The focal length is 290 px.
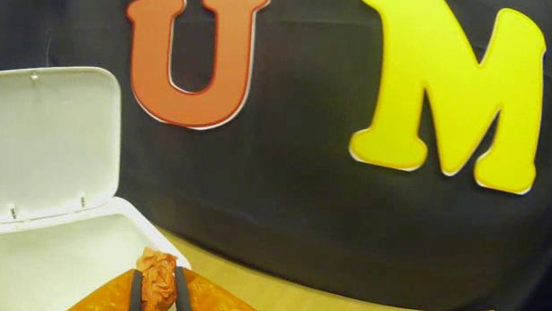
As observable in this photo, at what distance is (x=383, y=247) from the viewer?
17.12 inches

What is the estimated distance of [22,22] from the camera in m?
0.415

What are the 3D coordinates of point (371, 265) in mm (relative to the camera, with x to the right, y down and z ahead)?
(190, 212, 456)

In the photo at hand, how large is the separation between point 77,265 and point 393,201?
47.8 cm

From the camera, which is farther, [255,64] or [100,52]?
[100,52]

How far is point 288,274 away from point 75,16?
0.855 meters

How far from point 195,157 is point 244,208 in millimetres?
137

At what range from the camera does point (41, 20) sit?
1.528 feet

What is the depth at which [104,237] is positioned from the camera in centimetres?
32.5

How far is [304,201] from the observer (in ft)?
1.502

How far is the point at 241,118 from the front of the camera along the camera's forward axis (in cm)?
45.8

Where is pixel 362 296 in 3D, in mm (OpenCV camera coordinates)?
(209, 310, 501)

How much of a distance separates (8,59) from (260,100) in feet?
1.990

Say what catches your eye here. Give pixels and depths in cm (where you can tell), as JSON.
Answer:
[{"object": "garbage bin", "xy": [16, 275]}, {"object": "lid", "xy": [34, 143], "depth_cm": 21.2}, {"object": "crumpled paper", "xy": [155, 282], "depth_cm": 11.6}]

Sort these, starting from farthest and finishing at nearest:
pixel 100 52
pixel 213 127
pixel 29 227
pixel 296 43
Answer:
pixel 100 52, pixel 213 127, pixel 296 43, pixel 29 227

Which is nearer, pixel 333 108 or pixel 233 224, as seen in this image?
pixel 333 108

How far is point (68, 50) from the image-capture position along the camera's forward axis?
0.539m

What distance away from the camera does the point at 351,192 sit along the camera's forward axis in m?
0.429
